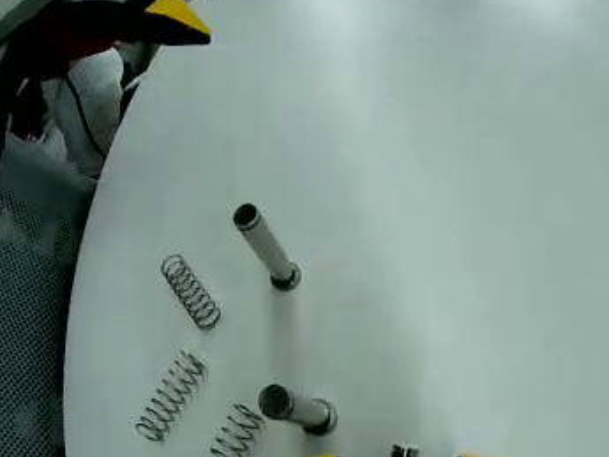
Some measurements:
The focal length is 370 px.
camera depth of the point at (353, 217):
212 mm
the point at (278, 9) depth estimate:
439 mm
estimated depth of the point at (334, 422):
151 mm
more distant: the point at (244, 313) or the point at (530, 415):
the point at (244, 313)
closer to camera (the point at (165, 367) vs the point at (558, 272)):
the point at (558, 272)
